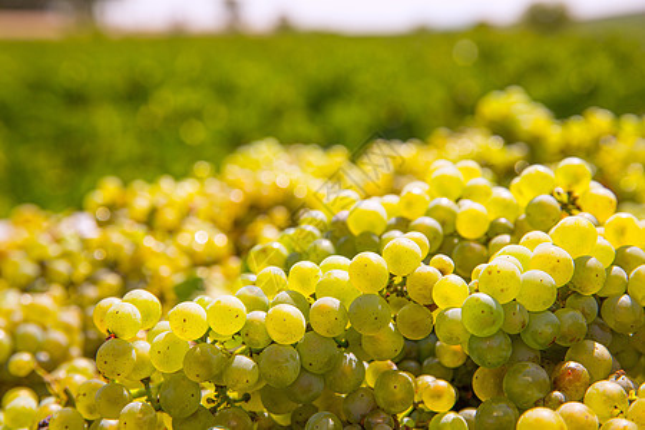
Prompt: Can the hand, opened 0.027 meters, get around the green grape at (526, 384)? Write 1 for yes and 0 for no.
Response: 1

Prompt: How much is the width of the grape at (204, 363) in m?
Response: ~0.013 meters

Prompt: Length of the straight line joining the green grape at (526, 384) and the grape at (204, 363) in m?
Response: ~0.099 meters

